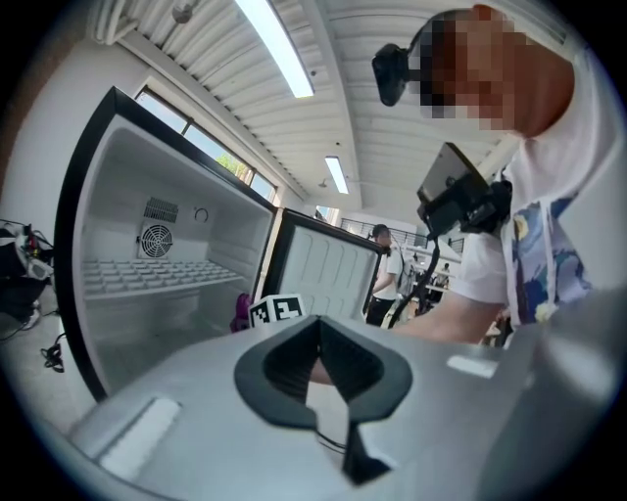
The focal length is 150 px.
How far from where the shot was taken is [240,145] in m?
2.15

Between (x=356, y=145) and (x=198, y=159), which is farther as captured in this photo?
(x=356, y=145)

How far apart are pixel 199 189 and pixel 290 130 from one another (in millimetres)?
2368

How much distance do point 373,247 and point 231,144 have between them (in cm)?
293.3

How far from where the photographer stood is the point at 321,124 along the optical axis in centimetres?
167.6

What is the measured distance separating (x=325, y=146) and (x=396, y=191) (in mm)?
1709

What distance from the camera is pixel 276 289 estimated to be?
36.5 centimetres

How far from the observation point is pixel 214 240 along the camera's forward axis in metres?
0.39

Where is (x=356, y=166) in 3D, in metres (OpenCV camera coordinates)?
(0.652, -1.244, 2.130)

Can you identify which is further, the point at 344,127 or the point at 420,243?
the point at 420,243

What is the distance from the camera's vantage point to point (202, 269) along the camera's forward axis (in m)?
0.31

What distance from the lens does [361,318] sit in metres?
0.48

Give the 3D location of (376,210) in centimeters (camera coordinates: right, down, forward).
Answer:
(164.0, -91.3, 369.2)

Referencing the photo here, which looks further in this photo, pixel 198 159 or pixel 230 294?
pixel 230 294

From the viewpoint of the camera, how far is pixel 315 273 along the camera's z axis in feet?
1.40

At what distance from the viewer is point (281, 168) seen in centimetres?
316.8

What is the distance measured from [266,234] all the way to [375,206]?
389.4 centimetres
